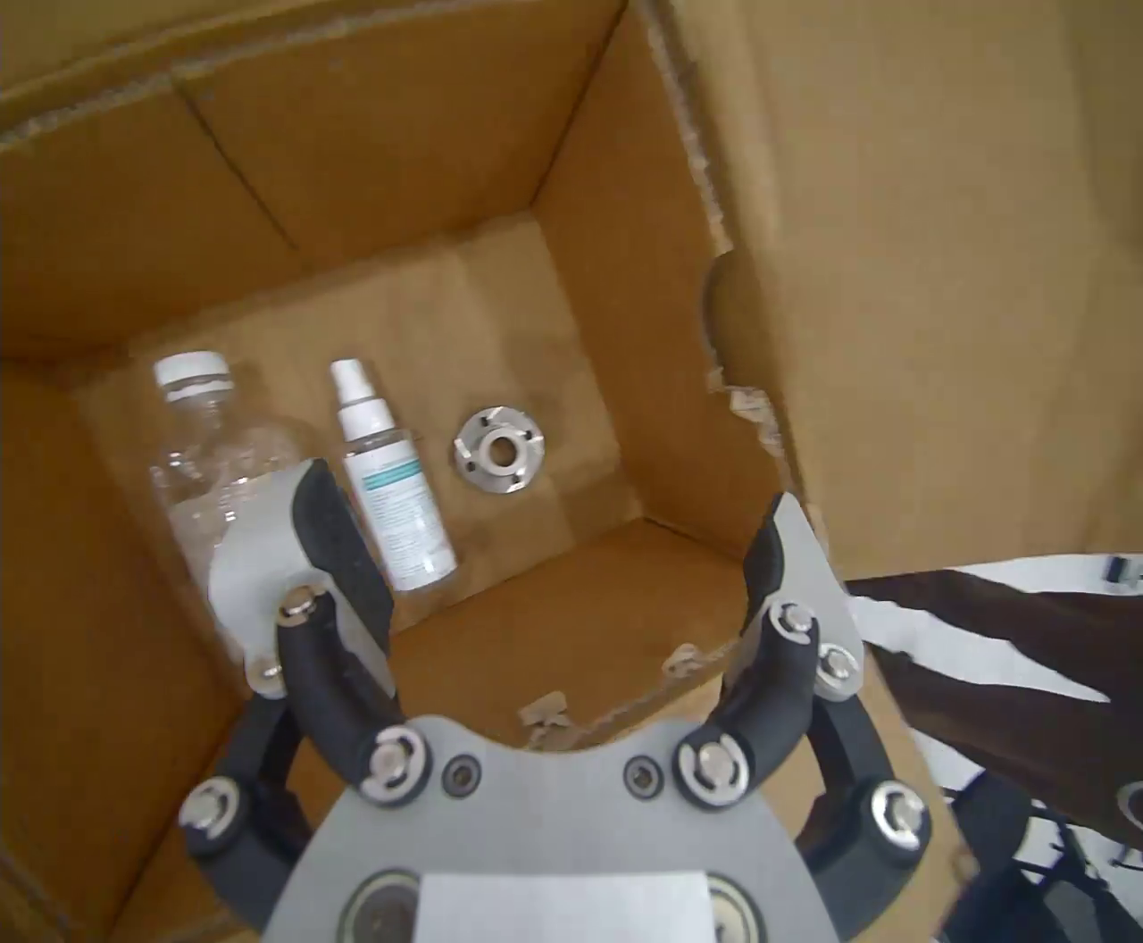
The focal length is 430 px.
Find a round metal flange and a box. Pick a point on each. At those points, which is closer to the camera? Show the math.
Round metal flange: at (500, 448), depth ≈ 27.9 cm
Box: at (358, 135), depth ≈ 15.2 cm
Depths: 15.2 < 27.9
Closer to the camera: box
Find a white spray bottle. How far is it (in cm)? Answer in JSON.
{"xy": [395, 481], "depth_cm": 23.7}
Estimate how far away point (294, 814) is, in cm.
7.1
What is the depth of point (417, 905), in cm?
4.7
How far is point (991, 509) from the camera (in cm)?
14.1
